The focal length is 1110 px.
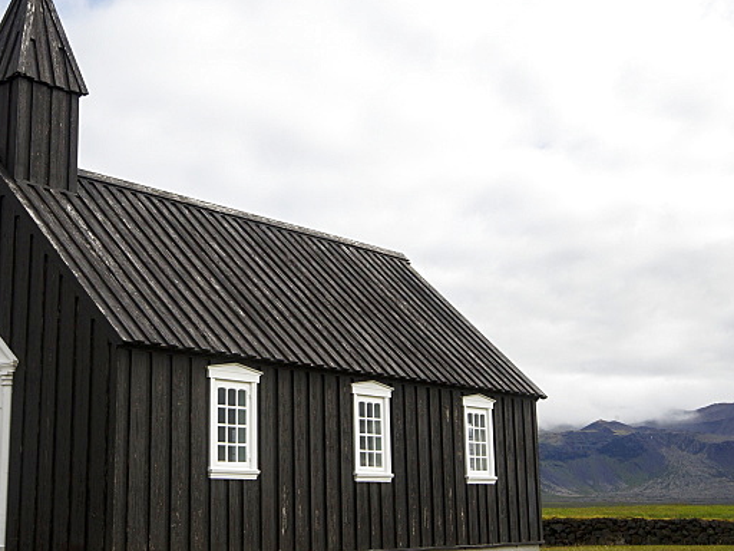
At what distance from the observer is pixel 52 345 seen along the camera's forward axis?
58.9 ft

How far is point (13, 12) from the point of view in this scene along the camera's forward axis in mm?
21896

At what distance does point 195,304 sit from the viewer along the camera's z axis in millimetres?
19675

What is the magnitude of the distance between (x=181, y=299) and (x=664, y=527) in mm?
23511

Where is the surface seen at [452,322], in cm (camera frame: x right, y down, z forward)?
(213, 118, 2866)

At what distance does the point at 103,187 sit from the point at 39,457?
6165 mm

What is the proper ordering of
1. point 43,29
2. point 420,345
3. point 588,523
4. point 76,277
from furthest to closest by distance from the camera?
point 588,523 > point 420,345 > point 43,29 > point 76,277

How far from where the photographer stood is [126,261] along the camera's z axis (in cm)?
1956

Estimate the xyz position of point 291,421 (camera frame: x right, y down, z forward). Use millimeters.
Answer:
(-1381, 2650, 20322)

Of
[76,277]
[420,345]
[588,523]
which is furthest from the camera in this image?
[588,523]

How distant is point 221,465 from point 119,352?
2.91 metres

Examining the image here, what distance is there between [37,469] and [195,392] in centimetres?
285

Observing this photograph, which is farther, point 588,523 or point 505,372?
point 588,523

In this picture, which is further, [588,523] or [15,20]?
[588,523]

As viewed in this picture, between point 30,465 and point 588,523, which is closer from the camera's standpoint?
point 30,465

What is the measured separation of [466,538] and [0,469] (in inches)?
421

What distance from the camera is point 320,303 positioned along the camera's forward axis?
23.8 meters

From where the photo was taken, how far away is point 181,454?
708 inches

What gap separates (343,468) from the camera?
2136cm

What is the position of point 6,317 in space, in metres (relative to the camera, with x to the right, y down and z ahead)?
(-6.26, 0.75, 18.88)

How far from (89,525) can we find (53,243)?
187 inches

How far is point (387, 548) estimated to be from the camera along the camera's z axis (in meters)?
22.2

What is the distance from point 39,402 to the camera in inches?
708
